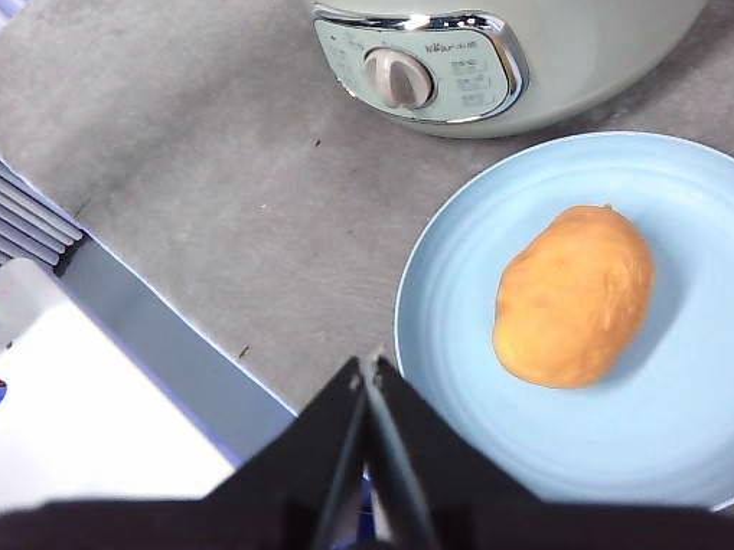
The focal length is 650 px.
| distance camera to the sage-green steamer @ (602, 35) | 32 centimetres |
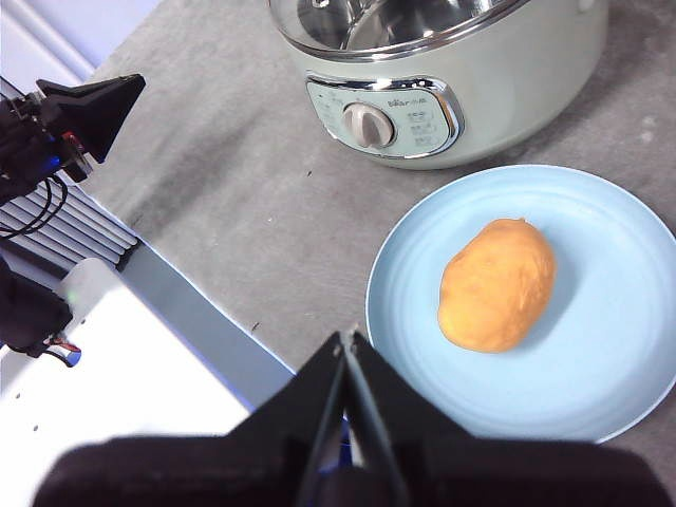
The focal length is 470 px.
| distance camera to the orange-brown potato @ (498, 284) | 28 centimetres |
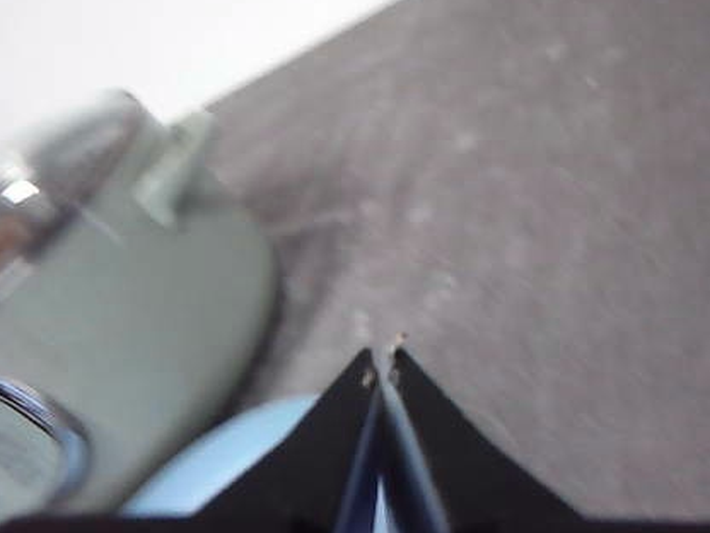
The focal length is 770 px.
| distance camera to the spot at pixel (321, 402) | 11 centimetres |
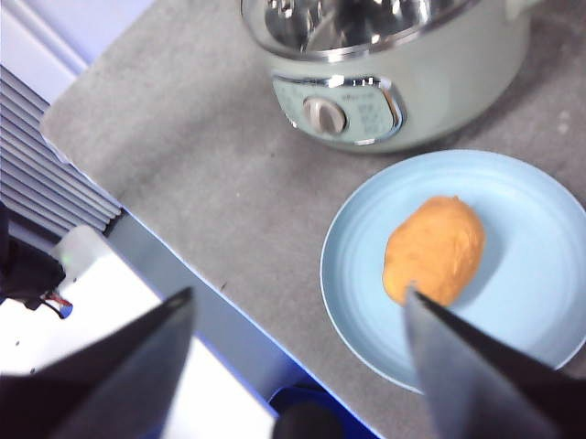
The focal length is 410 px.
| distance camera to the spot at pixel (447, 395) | 10 centimetres |
